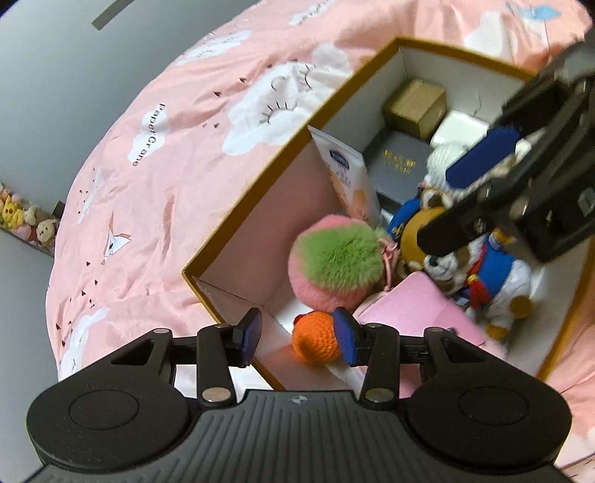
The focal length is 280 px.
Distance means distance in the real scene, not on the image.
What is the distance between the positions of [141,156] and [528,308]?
73.2cm

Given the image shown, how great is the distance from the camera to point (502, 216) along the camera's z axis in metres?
0.077

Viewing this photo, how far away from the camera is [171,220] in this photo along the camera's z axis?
37.3cm

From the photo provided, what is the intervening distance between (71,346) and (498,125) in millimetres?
589

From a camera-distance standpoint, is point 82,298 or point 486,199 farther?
point 82,298

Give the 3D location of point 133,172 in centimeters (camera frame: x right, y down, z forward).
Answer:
(-37.7, -17.2, 53.4)

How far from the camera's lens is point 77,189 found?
79.3 centimetres

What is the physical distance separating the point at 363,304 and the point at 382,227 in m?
0.073

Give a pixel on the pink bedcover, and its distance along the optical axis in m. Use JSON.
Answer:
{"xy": [149, 134], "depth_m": 0.559}

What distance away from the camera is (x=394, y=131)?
0.260 meters

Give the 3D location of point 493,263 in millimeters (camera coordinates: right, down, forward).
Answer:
(141, 11, 165)

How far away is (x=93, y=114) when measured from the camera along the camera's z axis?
1301 millimetres

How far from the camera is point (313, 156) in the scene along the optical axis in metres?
0.217

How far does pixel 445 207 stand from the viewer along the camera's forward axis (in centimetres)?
18.4

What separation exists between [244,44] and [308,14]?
195 millimetres

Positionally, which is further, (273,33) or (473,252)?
(273,33)

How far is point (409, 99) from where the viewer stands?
0.778ft

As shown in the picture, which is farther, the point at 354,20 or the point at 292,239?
the point at 354,20
